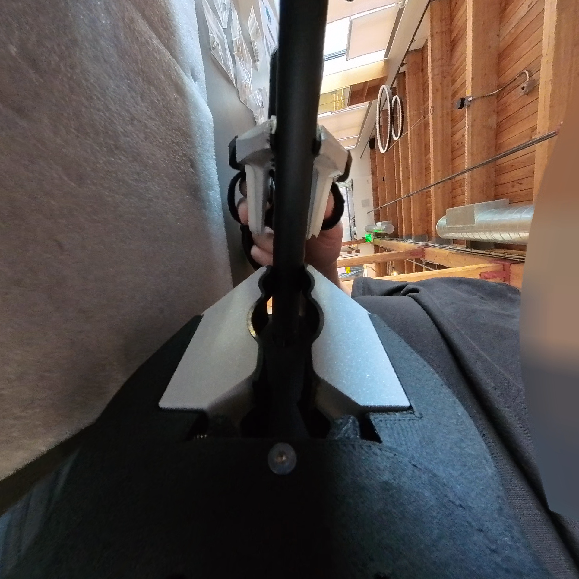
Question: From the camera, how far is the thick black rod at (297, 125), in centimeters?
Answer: About 9.6 centimeters

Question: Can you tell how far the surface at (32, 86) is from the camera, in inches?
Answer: About 2.7 inches

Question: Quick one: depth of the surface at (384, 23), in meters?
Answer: About 4.334 meters

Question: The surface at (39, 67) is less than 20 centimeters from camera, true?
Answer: Yes

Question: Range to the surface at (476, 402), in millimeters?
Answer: About 191 millimeters

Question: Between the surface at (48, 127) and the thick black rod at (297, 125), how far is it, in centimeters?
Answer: About 8.0 centimeters

